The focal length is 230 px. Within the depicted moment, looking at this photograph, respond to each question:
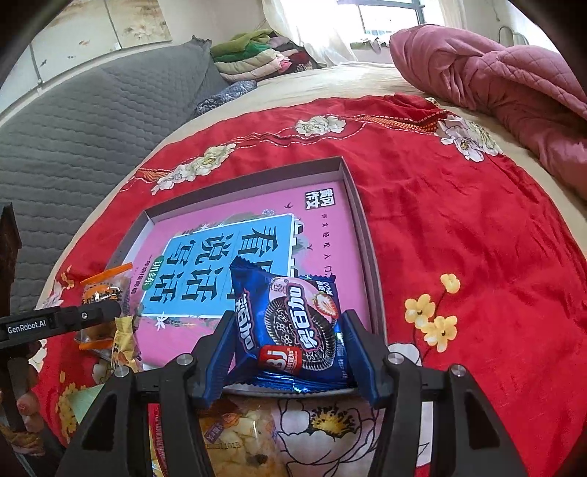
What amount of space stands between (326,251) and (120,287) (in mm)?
197

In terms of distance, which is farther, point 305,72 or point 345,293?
point 305,72

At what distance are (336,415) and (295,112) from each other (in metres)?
0.54

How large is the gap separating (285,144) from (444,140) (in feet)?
0.84

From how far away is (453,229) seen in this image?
155 mm

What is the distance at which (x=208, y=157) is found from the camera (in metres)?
0.40

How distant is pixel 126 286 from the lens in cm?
17.8

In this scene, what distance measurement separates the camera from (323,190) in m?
0.24

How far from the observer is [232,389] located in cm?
11.0

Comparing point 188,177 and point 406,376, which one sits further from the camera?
point 188,177

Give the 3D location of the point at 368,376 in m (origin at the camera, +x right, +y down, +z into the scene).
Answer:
(0.028, 0.044, 0.071)

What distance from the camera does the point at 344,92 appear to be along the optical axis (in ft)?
1.77

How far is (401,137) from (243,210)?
25.0cm

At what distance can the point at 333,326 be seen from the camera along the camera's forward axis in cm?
10.5

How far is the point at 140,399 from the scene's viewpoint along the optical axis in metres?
0.06

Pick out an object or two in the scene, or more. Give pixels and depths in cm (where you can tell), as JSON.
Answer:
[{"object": "grey headboard", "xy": [92, 128]}, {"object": "red flowered cloth", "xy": [459, 228], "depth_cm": 15.4}, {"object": "blue cookie packet", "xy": [294, 327], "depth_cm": 9.8}, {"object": "pink quilt", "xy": [495, 73]}]

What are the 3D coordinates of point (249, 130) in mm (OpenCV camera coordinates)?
(-91, -280, 436)
